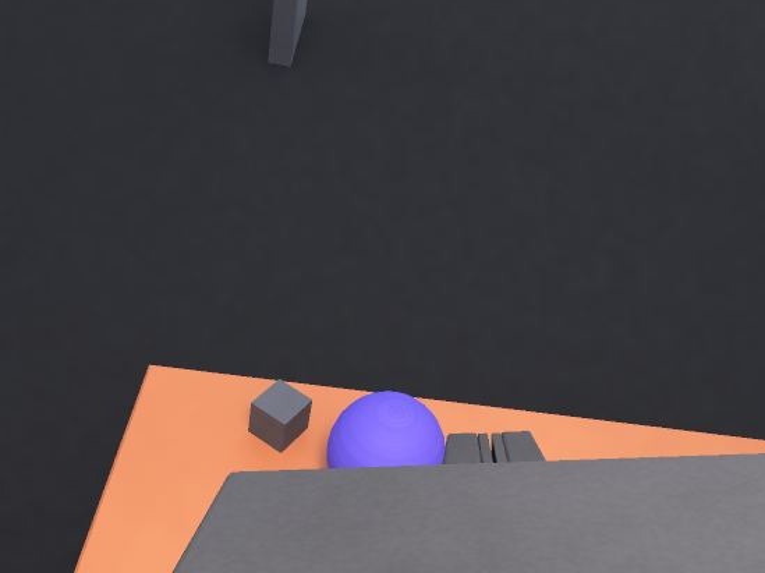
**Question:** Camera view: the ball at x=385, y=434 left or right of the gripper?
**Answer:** Left, no doubt.

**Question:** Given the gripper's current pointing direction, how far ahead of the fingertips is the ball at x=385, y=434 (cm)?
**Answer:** Something like 27.5 centimetres.

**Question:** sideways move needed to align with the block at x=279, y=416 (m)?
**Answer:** Should be 0.101 metres left.

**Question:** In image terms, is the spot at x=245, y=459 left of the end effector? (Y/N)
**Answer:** Y.

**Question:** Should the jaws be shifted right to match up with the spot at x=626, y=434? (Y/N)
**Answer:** Y.

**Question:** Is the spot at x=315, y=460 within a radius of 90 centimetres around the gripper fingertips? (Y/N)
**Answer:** Y.

